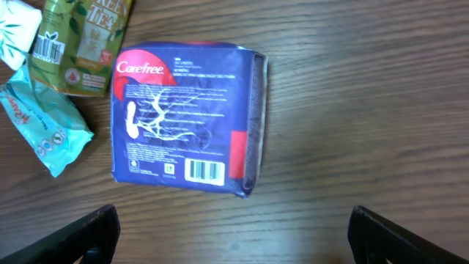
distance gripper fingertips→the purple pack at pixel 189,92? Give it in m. 0.113 m.
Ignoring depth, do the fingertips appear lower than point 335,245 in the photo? No.
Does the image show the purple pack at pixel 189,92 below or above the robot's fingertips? Above.
